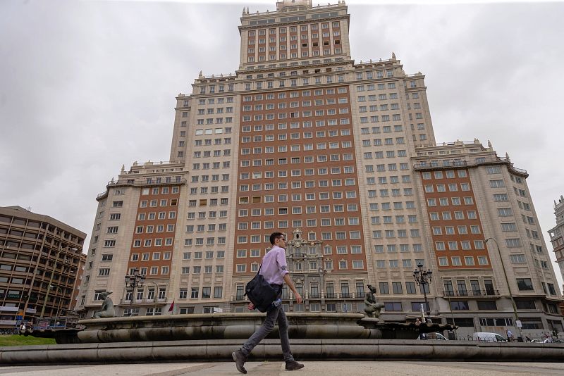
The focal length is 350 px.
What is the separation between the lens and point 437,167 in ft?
199

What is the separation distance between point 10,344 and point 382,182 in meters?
53.4

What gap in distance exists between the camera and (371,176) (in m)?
62.6

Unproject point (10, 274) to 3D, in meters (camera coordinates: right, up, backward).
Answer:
(-53.61, -17.08, -69.88)

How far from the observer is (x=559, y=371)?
5.23m

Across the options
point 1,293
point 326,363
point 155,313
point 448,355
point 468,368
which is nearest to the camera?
point 468,368

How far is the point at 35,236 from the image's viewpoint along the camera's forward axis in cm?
7581

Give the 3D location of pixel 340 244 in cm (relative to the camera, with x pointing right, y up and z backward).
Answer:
(955, -932, -5803)

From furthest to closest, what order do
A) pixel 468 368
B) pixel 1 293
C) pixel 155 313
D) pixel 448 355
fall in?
pixel 1 293 → pixel 155 313 → pixel 448 355 → pixel 468 368

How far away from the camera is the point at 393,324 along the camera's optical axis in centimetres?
1278

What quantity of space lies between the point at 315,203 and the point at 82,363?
176 ft

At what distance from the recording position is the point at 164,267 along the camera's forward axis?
59.2 meters

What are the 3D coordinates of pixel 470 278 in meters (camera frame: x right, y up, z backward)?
(28.32, -13.61, -53.06)

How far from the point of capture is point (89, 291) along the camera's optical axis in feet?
187

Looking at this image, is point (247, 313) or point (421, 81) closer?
point (247, 313)

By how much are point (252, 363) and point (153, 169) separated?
67542 mm

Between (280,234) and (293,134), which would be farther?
(293,134)

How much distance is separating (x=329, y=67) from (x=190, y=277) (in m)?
50.2

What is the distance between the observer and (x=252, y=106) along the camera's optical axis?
238 feet

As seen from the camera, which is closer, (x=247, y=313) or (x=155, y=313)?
(x=247, y=313)

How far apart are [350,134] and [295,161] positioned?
464 inches

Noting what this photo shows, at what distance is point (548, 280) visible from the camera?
5403 cm

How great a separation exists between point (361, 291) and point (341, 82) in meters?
41.2
